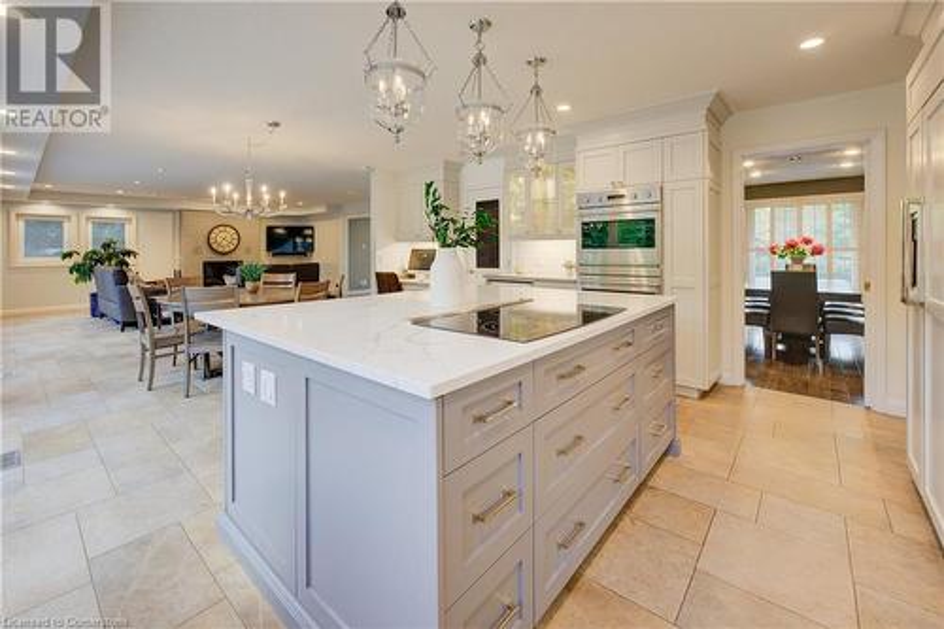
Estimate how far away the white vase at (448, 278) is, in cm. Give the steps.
Opposite edges: (449, 247), (448, 309)
Physical size: about 30.3 cm
Size in the image = sqrt((449 - 448)^2 + (309 - 247)^2) = 62 px
Focal length: about 450 px
Distance = focal length * physical size / size in the image = 450 * 30.3 / 62 = 219.9 cm
